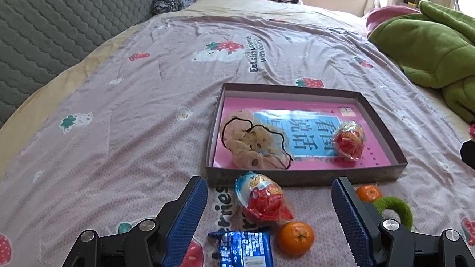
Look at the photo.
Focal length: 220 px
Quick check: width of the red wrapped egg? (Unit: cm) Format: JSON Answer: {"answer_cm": 5.0}
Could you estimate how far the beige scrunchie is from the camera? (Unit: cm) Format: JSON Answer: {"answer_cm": 31.2}
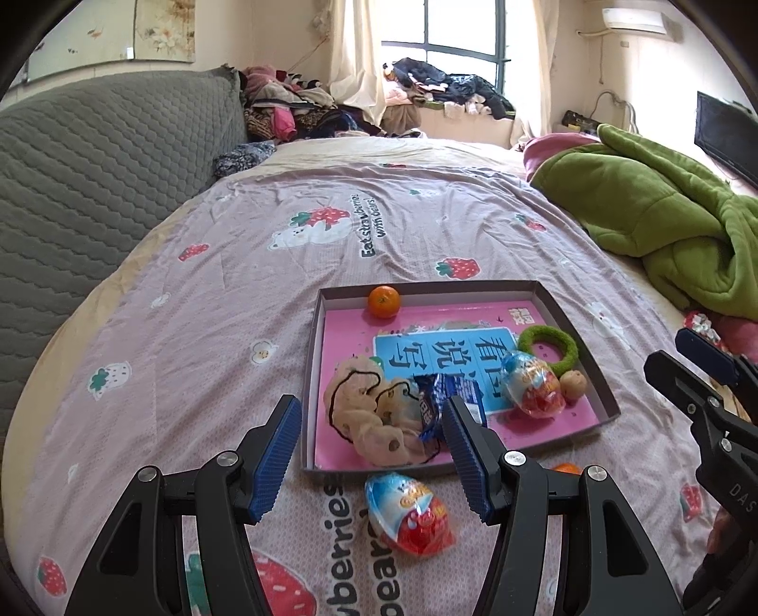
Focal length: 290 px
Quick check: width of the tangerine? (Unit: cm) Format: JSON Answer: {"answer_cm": 3.9}
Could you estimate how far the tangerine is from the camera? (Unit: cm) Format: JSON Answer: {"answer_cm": 33.4}
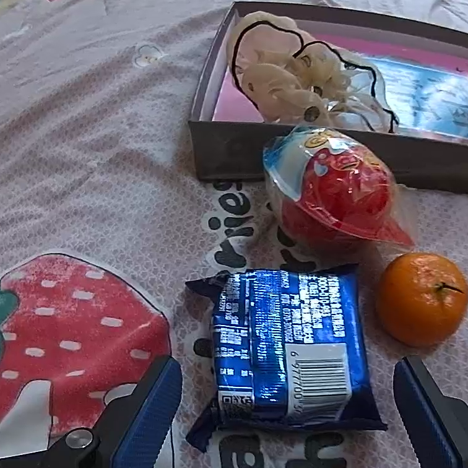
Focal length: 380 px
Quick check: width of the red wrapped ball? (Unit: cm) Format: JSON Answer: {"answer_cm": 5.3}
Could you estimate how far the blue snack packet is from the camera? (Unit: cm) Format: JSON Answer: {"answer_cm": 12.3}
